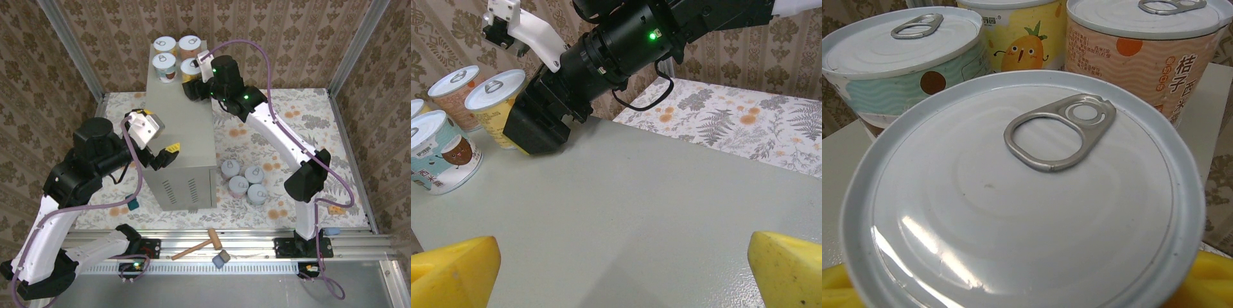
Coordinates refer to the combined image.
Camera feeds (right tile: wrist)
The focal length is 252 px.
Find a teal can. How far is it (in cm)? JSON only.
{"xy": [899, 64], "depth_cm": 9.4}
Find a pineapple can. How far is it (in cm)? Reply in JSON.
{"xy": [1018, 38], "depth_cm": 14.7}
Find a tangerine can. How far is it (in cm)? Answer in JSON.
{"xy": [1143, 57], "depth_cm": 10.4}
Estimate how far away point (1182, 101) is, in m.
0.12
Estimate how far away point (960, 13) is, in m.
0.13
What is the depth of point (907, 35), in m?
0.11
